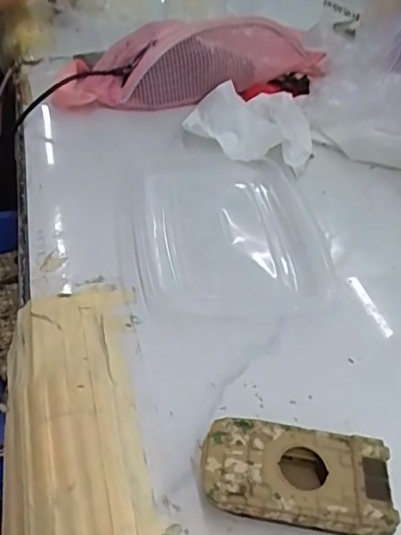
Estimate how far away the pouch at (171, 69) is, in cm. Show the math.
Opposite edges: (53, 95), (325, 62)
Physical size ≈ 32.5 cm
Size in the image = √((325 - 53)² + (95 - 62)²) = 274 px
Focal length ≈ 570 px
Depth = focal length · physical size / size in the image = 570 · 32.5 / 274 = 67.6 cm
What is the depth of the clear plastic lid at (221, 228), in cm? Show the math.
Opposite edges: (133, 239), (325, 239)
Physical size ≈ 16.3 cm
Size in the image = 325 - 133 = 192 px
Depth = focal length · physical size / size in the image = 570 · 16.3 / 192 = 48.4 cm
